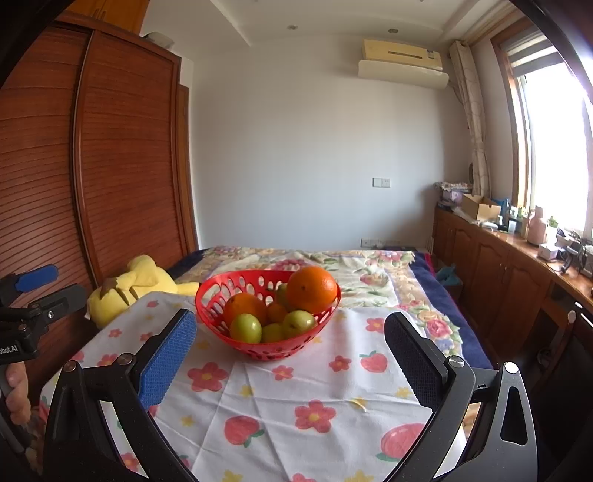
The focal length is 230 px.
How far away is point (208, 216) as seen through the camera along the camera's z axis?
240.0 cm

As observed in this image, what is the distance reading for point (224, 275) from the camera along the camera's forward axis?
1.463 ft

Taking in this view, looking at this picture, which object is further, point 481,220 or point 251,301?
point 481,220

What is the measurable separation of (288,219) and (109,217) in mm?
1683

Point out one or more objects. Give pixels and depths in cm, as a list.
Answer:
- fruit-print cloth (296,389): 28.9 cm
- red perforated basket (215,296): 41.0 cm
- yellow plush toy (133,287): 68.7 cm
- big orange (312,284): 33.5 cm

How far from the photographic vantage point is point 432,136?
1708 mm

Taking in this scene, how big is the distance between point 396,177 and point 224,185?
1725mm

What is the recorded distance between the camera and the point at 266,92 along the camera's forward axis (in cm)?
186.0

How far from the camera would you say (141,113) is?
0.861m

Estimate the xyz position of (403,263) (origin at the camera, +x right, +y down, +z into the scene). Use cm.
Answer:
(69.5, 11.2, 127.6)

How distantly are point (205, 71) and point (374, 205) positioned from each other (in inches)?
91.31

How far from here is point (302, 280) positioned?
341 millimetres

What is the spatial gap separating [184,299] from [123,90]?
105.4cm

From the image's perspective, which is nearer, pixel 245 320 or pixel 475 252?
pixel 245 320

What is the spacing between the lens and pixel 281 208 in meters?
2.236

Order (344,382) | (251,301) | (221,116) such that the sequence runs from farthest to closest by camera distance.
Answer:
(221,116)
(251,301)
(344,382)

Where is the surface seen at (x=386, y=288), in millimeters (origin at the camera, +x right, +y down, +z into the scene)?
(476, 214, 1044)

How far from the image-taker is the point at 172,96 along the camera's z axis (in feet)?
3.473
